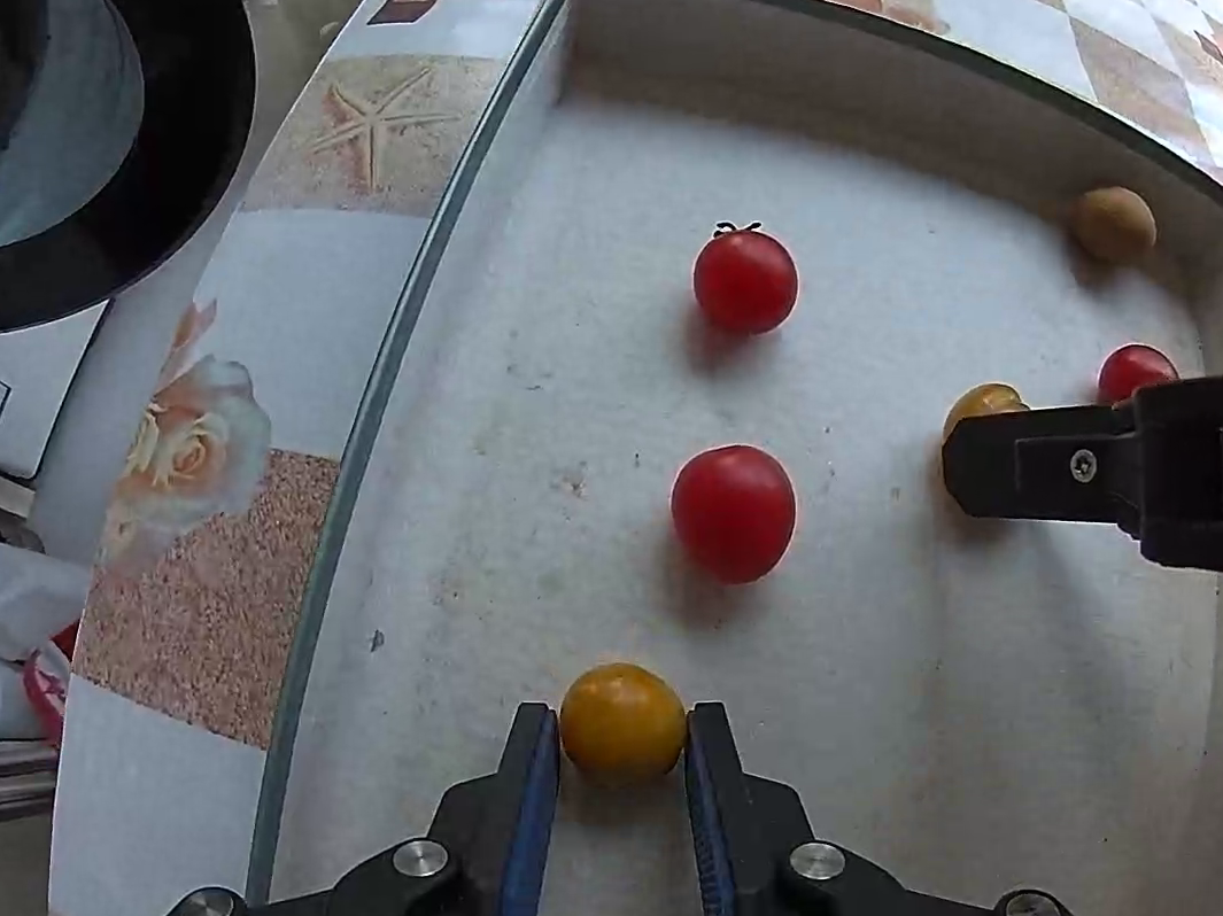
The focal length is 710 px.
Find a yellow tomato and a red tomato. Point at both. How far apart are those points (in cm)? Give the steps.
Yellow tomato: at (618, 714), depth ≈ 11.1 cm
Red tomato: at (733, 497), depth ≈ 11.8 cm
Difference in the image plane ≈ 4.0 cm
Depth difference = 11.8 - 11.1 = 0.7 cm
Distance = √(difference in the image plane² + depth difference²) = √(4.0² + 0.7²) = 4.1 cm
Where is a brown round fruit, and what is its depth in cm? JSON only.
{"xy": [1109, 222], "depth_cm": 14.3}
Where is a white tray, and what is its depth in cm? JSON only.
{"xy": [989, 709], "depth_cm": 13.1}
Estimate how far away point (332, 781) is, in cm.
12.4
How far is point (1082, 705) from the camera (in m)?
0.13
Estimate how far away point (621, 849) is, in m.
0.12
